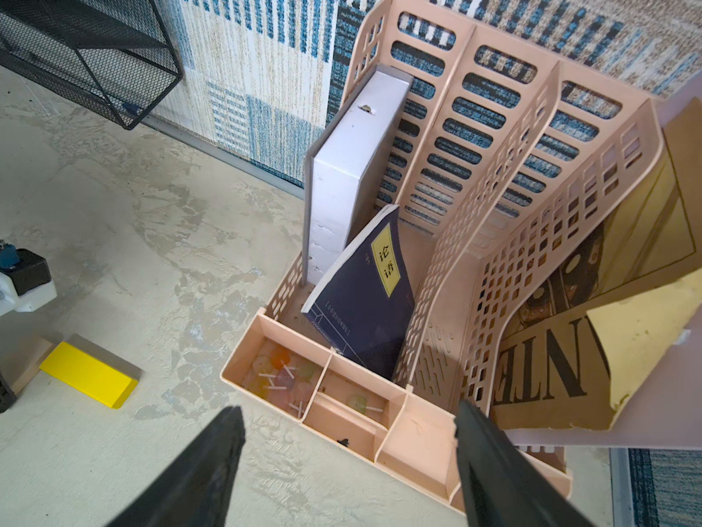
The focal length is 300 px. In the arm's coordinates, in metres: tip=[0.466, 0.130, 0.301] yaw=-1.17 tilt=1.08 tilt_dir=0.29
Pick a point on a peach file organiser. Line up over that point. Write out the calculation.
Peach file organiser: pixel (528, 141)
Going straight down, the gripper lands at: (300, 466)
Gap right in the picture ≈ 0.156 m
Gap up in the picture ≈ 0.210 m
Picture right, in the arm's axes = (cos(yaw), sin(yaw)) = (cos(-1.17), sin(-1.17)) = (0.390, -0.921)
Picture up, in the arm's axes = (-sin(yaw), cos(yaw)) = (0.921, 0.390)
Move = gap right * picture right + gap up * picture up = 0.156 * (0.390, -0.921) + 0.210 * (0.921, 0.390) = (0.254, -0.062) m
Goal = tip + move = (0.466, 0.130) + (0.254, -0.062) = (0.720, 0.068) m
Length of the move = sqrt(0.254^2 + (-0.062)^2) = 0.261 m
Lined up to begin with (within 0.02 m)? 0.261 >= 0.02, so no
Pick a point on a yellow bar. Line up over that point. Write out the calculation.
Yellow bar: pixel (69, 365)
Going straight down, the gripper lands at: (300, 466)
Gap right in the picture ≈ -0.254 m
Gap up in the picture ≈ 0.082 m
Picture right, in the arm's axes = (cos(yaw), sin(yaw)) = (cos(-1.17), sin(-1.17)) = (0.390, -0.921)
Picture up, in the arm's axes = (-sin(yaw), cos(yaw)) = (0.921, 0.390)
Move = gap right * picture right + gap up * picture up = -0.254 * (0.390, -0.921) + 0.082 * (0.921, 0.390) = (-0.024, 0.266) m
Goal = tip + move = (0.466, 0.130) + (-0.024, 0.266) = (0.442, 0.396) m
Length of the move = sqrt((-0.024)^2 + 0.266^2) = 0.267 m
Lined up to begin with (within 0.02 m)? 0.267 >= 0.02, so no
